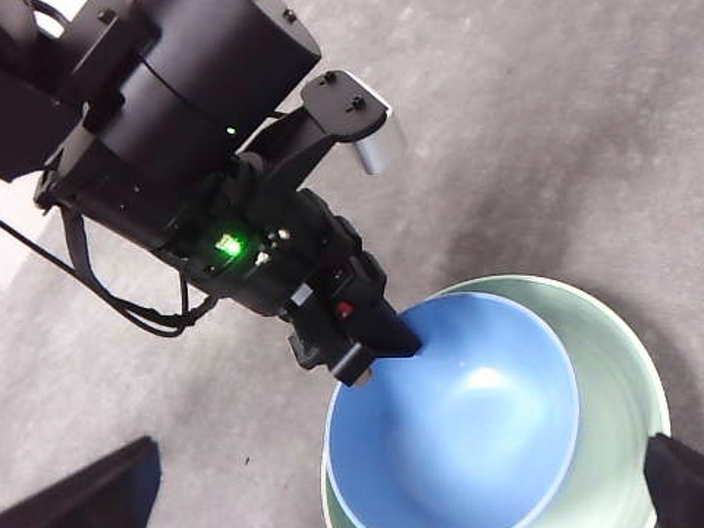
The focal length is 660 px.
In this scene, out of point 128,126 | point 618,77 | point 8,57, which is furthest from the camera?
point 618,77

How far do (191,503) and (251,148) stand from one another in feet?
0.95

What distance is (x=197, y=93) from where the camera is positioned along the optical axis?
0.804ft

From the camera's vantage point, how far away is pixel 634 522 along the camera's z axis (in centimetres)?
29.7

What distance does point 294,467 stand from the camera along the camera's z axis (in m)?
0.44

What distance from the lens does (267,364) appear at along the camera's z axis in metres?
0.50

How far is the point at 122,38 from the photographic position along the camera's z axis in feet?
0.77

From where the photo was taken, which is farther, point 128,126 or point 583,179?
point 583,179

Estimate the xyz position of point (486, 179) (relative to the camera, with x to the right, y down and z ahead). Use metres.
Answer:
(0.096, -0.060, 0.471)

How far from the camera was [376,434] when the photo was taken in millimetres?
371

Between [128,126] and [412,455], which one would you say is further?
[412,455]

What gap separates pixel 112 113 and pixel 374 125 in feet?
0.32

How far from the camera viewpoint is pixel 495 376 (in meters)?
0.37

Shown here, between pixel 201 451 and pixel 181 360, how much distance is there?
95 mm

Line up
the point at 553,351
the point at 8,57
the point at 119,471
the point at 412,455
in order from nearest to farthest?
the point at 119,471 → the point at 8,57 → the point at 553,351 → the point at 412,455

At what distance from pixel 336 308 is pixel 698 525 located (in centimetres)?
23.5

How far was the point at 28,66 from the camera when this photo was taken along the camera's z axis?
235 mm

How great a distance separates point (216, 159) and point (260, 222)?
0.04 m

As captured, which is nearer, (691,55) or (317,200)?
(317,200)

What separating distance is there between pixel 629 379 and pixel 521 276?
8.2 cm

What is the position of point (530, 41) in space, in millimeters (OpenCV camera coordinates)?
(139, -173, 518)

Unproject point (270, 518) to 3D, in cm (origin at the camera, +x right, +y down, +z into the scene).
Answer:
(-5.3, 16.5, 42.6)

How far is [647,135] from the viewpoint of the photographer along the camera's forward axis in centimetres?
41.2
